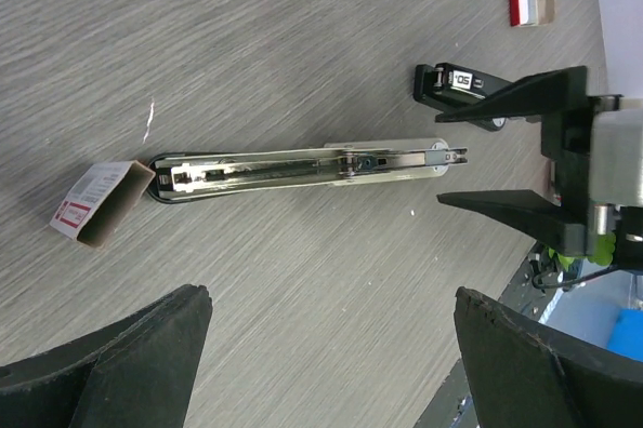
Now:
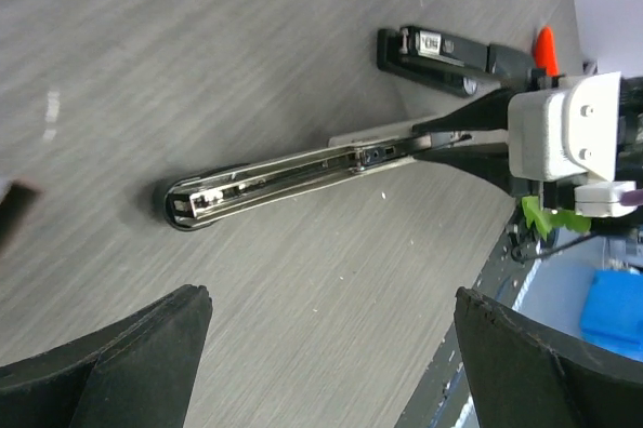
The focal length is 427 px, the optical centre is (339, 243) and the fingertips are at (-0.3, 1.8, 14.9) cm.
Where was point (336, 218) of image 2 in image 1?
[368, 229]
